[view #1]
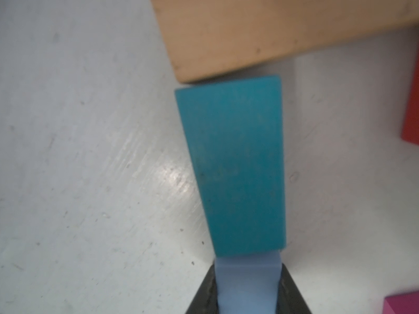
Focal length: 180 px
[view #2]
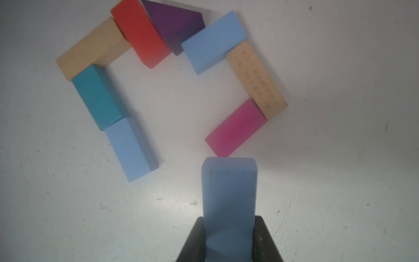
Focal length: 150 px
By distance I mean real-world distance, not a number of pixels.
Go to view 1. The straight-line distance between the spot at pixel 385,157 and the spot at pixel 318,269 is six centimetres.
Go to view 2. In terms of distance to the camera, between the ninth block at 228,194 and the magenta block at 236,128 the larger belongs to the magenta block.
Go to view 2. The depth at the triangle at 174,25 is fourteen centimetres.
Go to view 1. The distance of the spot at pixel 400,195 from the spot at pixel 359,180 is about two centimetres.
